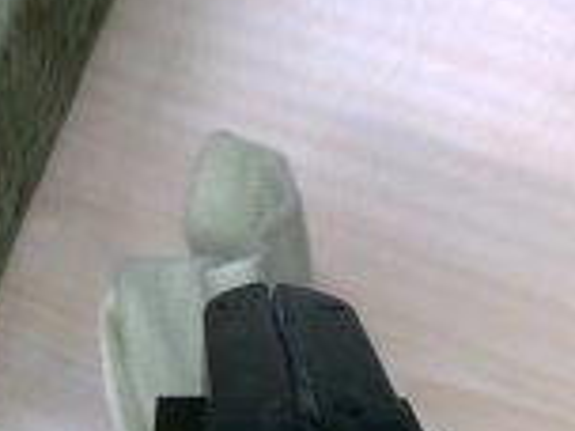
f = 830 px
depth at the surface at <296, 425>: 83 mm.
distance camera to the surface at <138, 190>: 242 mm.
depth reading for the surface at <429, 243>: 242 mm.
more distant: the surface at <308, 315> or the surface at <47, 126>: The surface at <47, 126>.
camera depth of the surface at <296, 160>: 243 mm.
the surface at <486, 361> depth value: 240 mm.
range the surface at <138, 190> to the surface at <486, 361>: 112 mm.
